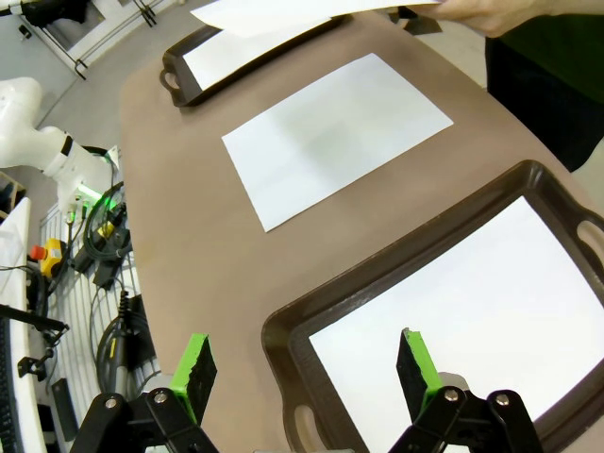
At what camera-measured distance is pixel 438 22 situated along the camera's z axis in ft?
5.578

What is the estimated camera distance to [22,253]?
2.577 feet

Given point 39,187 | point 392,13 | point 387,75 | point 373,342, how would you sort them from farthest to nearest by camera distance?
1. point 39,187
2. point 392,13
3. point 387,75
4. point 373,342

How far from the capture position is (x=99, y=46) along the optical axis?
3243 millimetres

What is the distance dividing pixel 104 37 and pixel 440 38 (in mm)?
3884

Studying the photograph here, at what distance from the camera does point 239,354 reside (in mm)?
387

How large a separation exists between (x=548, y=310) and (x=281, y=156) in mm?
401

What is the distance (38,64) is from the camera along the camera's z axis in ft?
9.419

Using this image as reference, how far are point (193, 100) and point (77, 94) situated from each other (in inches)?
148.93

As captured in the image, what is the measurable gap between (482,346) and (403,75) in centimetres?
40.7

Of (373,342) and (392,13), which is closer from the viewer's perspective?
(373,342)

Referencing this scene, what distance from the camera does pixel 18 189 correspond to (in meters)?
2.475

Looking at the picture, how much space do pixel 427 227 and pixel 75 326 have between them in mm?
808

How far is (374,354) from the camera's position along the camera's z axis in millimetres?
335

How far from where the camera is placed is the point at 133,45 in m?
3.088

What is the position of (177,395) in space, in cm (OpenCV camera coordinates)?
(-4.0, 5.1, 9.5)

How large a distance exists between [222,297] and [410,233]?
244mm

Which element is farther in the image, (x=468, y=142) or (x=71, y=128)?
(x=71, y=128)

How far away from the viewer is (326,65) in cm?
53.7

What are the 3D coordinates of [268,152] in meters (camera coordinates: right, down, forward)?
(-0.053, -0.125, 0.495)

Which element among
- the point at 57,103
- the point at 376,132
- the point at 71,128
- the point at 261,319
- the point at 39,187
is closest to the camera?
the point at 261,319

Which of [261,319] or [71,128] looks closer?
[261,319]

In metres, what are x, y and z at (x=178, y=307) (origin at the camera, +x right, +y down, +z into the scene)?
(-0.172, 0.097, 0.439)
